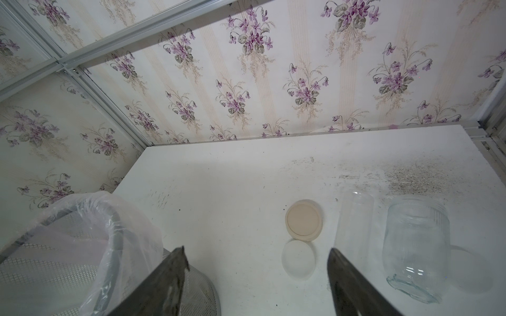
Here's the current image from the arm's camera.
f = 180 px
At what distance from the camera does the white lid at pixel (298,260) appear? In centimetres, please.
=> about 36.2 cm
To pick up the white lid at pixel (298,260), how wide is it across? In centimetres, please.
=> about 6.8 cm
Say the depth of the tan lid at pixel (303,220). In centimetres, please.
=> about 40.3 cm
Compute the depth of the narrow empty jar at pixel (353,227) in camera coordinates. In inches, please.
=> about 14.6 in
